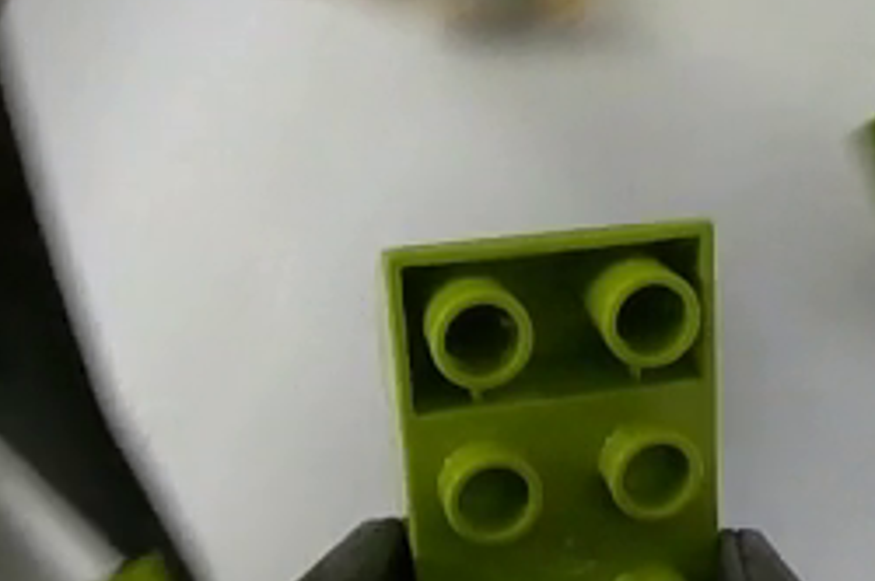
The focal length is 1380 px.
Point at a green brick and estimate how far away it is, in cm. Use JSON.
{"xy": [558, 355], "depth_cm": 14.4}
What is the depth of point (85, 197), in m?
0.645
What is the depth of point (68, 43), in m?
0.677
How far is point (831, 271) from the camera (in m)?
0.361
